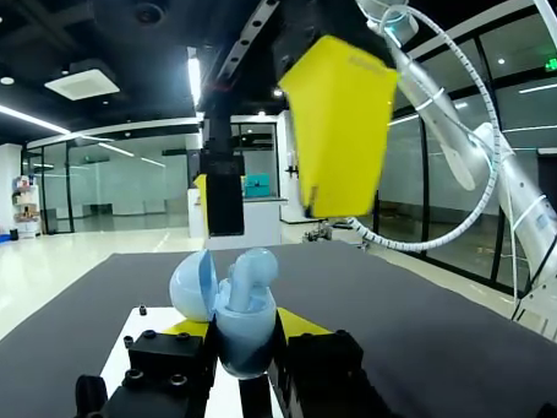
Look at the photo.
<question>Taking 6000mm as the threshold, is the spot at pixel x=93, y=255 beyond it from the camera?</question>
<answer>no</answer>
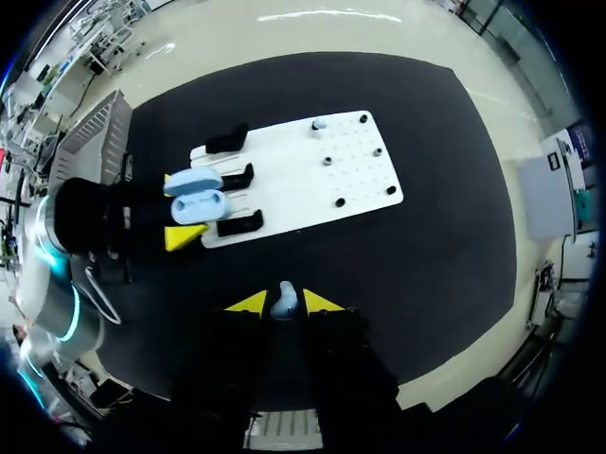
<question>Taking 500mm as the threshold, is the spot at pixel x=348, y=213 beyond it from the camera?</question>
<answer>no</answer>
